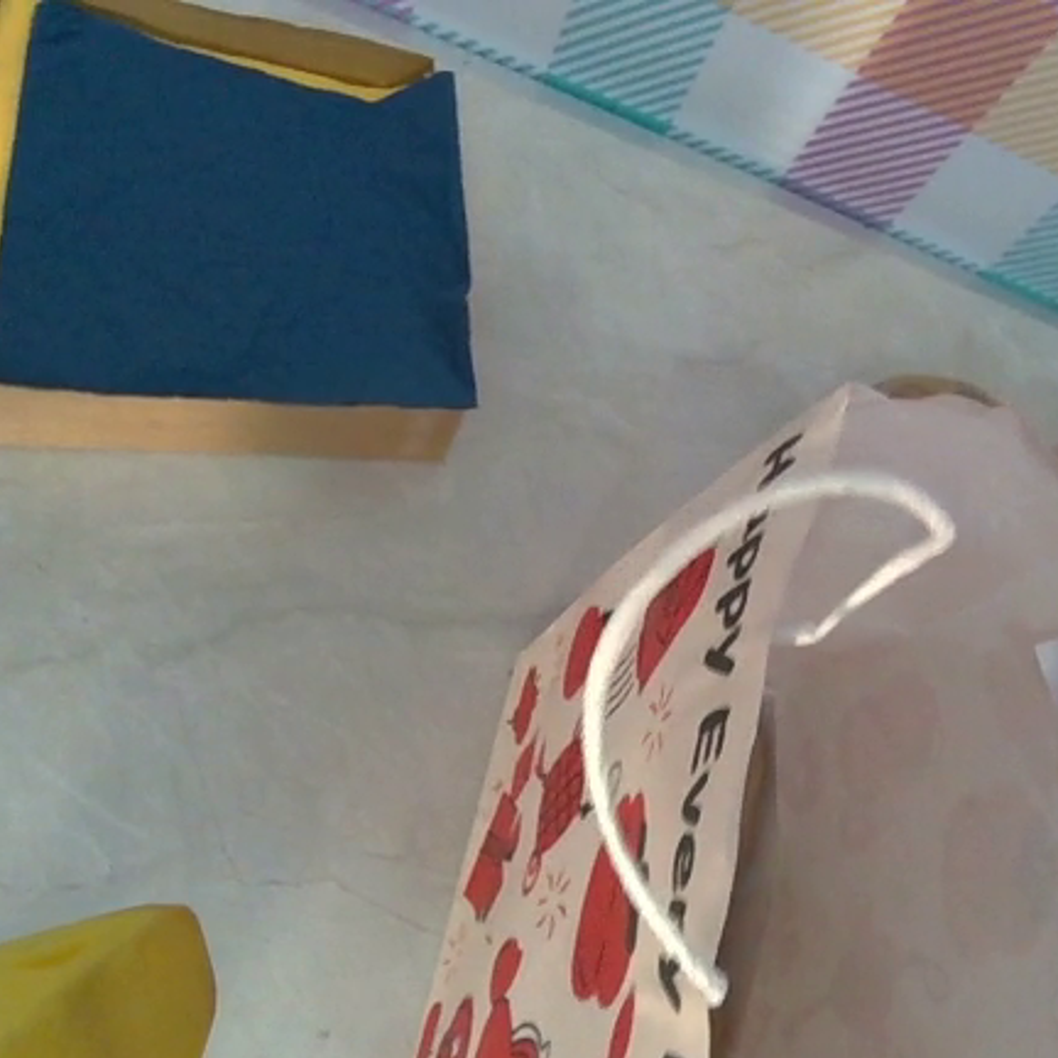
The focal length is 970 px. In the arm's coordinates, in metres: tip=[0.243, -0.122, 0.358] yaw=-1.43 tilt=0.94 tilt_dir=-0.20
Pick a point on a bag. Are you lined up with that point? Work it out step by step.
Bag: at (611, 980)
Where the gripper would land if lowered straight down: (290, 1000)
Offset right in the image ≈ 0.055 m
Offset up in the image ≈ 0.002 m
Image right, in the arm's axes = (cos(yaw), sin(yaw)) = (cos(-1.43), sin(-1.43)) = (0.140, -0.990)
Image up, in the arm's axes = (-sin(yaw), cos(yaw)) = (0.990, 0.140)
Move = offset right × image right + offset up × image up = 0.055 × (0.140, -0.990) + 0.002 × (0.990, 0.140) = (0.010, -0.054) m
Goal = tip + move = (0.243, -0.122) + (0.010, -0.054) = (0.253, -0.176) m
Length of the move = √(0.010² + (-0.054)²) = 0.055 m
Lined up (within 0.02 m)? 0.055 ≥ 0.02, so no
